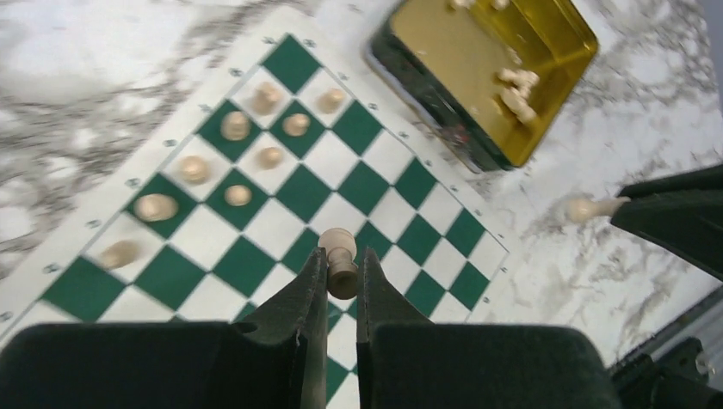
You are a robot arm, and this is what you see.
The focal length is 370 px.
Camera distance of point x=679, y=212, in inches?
7.3 in
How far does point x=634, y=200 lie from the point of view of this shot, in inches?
7.9 in
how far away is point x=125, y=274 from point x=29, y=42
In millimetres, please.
163 mm
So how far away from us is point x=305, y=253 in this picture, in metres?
0.306 m
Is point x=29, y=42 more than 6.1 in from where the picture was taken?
yep
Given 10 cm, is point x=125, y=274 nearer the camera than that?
nope
